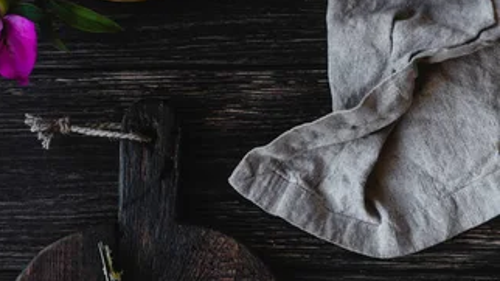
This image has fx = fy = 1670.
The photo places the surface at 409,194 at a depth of 1050 millimetres.
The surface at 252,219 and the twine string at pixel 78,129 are 124 millimetres apart.
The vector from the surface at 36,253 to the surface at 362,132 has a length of 221 millimetres.
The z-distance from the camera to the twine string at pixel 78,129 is 1044 millimetres.
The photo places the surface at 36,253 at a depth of 1073 millimetres.
